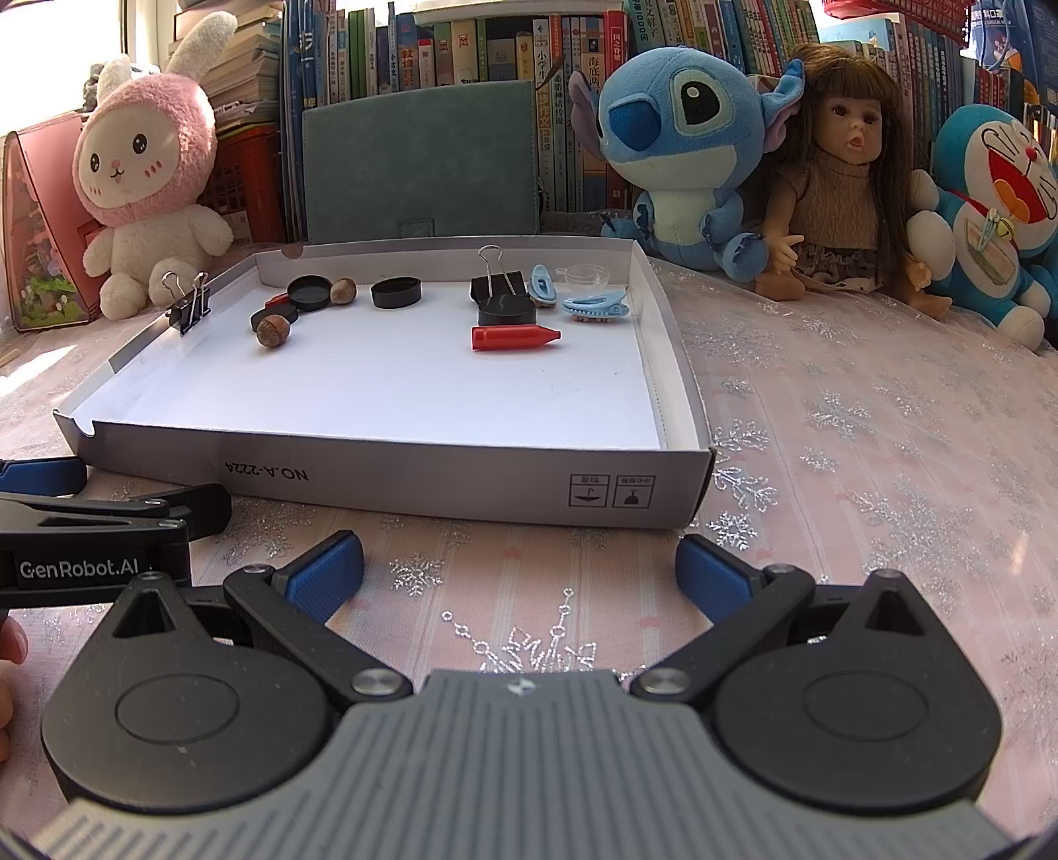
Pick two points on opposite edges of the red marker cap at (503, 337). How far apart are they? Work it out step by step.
Actual size ~ 4.6 cm
Endpoints: (472, 337), (559, 337)
Size in pixels = 559 - 472 = 87 px
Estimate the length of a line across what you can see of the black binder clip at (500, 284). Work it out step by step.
Actual size ~ 3.3 cm
Endpoints: (470, 286), (524, 284)
Size in pixels = sqrt((524 - 470)**2 + (286 - 284)**2) = 54 px
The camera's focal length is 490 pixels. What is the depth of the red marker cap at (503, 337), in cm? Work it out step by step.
Depth = focal length * actual size / size in pixels = 490 * 4.6 / 87 = 25.9 cm
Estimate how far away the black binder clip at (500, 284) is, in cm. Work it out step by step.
Depth = focal length * actual size / size in pixels = 490 * 3.3 / 54 = 29.9 cm
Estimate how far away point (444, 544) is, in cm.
16.0
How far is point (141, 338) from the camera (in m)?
0.232
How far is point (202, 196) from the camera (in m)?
0.433
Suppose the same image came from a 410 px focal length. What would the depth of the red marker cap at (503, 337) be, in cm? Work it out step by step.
Depth = focal length * actual size / size in pixels = 410 * 4.6 / 87 = 21.7 cm
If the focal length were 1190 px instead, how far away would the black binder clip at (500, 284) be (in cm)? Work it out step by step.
Depth = focal length * actual size / size in pixels = 1190 * 3.3 / 54 = 72.7 cm
